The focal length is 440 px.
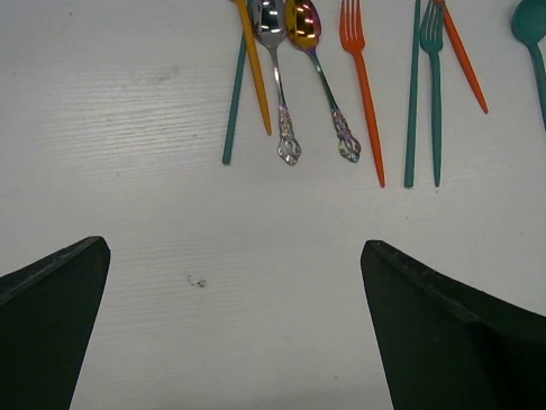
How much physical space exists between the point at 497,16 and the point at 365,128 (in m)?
0.18

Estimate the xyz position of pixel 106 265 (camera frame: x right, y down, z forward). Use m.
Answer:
(-0.057, 0.021, 0.147)

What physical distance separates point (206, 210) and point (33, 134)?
0.16 m

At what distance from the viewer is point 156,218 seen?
0.38 meters

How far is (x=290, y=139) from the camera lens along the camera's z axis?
0.40m

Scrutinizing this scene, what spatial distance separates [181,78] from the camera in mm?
389

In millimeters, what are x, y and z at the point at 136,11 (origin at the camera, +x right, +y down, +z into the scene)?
(-124, -175, 388)

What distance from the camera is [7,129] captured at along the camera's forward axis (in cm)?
36.2

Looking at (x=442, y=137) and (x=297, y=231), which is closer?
(x=297, y=231)

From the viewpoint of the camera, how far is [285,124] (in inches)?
15.71

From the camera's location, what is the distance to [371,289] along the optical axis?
14.1cm

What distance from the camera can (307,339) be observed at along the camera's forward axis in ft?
1.26

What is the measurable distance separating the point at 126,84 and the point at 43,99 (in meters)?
0.07

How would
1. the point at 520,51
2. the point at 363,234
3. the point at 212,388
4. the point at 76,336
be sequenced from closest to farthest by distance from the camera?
the point at 76,336, the point at 212,388, the point at 363,234, the point at 520,51

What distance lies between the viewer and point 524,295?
41.9 centimetres

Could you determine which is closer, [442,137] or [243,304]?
[243,304]

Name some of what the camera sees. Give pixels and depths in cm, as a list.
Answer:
- teal spoon (539, 67): 43.6 cm
- silver spoon (275, 67): 40.1 cm
- orange fork (249, 34): 39.7 cm
- teal fork (434, 79): 42.2 cm
- gold-tinted spoon (319, 73): 40.7 cm
- orange spoon (443, 2): 43.0 cm

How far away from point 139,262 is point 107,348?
76mm
